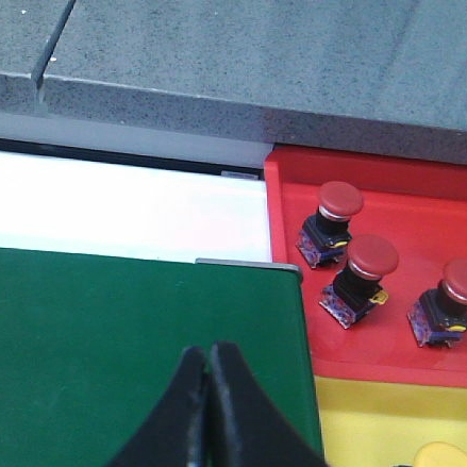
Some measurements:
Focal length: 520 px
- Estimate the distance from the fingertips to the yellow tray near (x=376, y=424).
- roughly 305 mm
